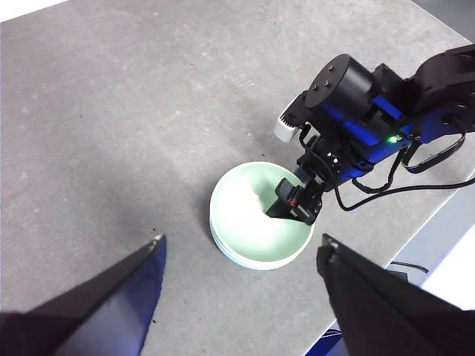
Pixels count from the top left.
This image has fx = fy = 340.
> Sideways move to line up with the green bowl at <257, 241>, please.
A: 0.8 in left B: 0.8 in right
B
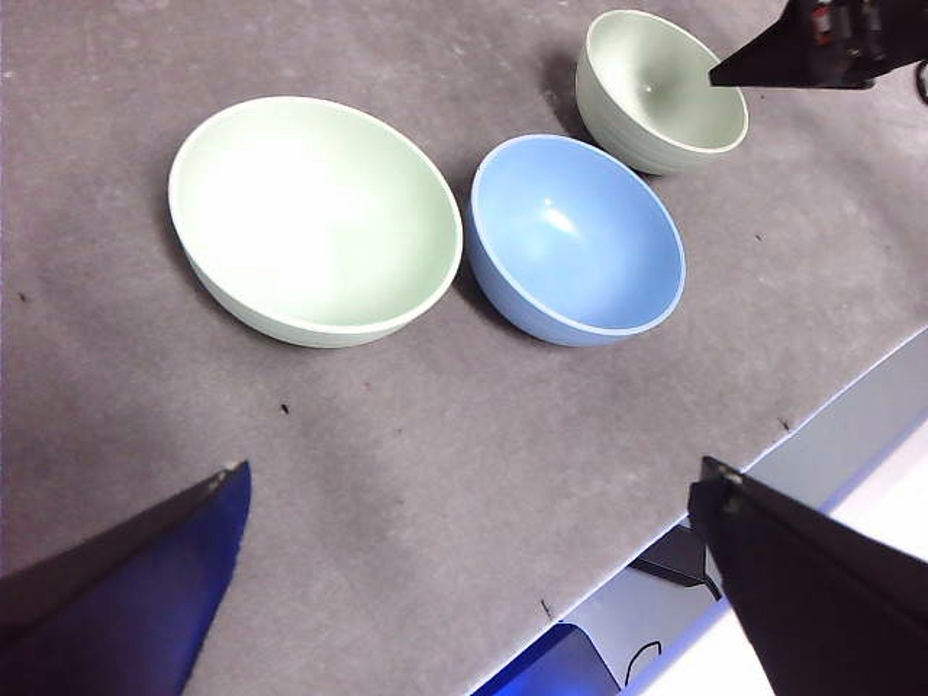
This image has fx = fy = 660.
> Sideways move to line up with the green bowl at <316, 224>, please.
A: 3.5 in left B: 3.5 in right
A
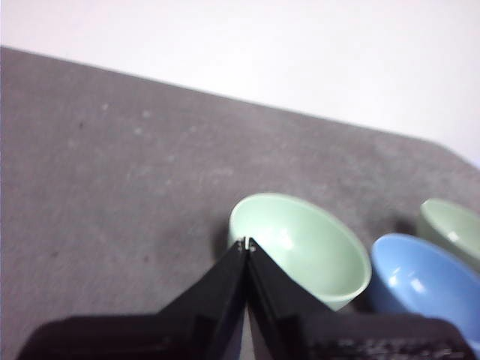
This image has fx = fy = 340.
> Sideways move to line up with the blue bowl at <417, 277>, please.
A: 7.8 in right B: 7.8 in left
A
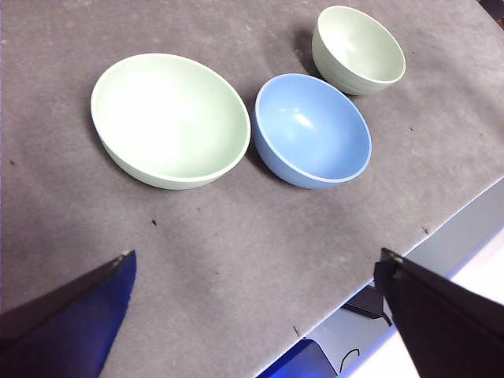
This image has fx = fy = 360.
> Sideways move to line up with the blue bowl at <312, 138>, please.
A: 2.6 in right B: 2.6 in left
A
